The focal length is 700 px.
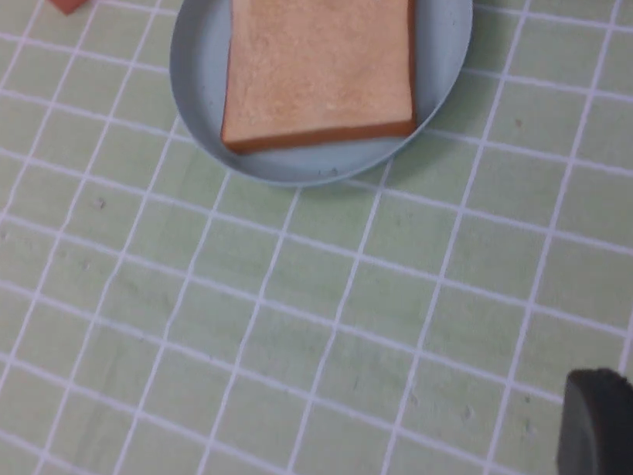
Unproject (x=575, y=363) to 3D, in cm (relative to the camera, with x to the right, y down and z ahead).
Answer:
(12.7, 6.2, 33.9)

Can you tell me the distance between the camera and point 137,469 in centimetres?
39.2

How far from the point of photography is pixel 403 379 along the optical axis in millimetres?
362

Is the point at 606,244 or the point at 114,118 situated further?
the point at 114,118

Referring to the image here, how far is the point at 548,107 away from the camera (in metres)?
0.382

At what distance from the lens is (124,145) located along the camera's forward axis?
45.9 centimetres

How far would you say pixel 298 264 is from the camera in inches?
15.69

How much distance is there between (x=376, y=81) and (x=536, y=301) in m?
0.149

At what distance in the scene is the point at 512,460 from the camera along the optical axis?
335 millimetres

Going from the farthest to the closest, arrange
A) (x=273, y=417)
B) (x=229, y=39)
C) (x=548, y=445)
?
1. (x=229, y=39)
2. (x=273, y=417)
3. (x=548, y=445)

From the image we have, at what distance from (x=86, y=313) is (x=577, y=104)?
309 millimetres

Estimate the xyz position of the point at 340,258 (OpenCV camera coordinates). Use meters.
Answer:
(0.013, 0.012, 0.392)

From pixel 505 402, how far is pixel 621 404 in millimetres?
266

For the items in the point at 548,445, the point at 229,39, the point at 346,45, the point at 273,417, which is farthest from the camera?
the point at 229,39

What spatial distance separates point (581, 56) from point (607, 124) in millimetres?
44

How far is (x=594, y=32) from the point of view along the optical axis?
0.386 meters

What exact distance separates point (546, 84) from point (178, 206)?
0.226 metres

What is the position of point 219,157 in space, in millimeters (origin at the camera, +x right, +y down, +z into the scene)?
(-57, -47, 413)

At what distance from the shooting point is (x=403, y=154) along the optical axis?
39.9 cm

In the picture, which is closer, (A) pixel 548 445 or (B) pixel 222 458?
(A) pixel 548 445

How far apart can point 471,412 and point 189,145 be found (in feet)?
0.770

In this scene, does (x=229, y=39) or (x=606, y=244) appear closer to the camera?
(x=606, y=244)

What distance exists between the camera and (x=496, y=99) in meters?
0.392
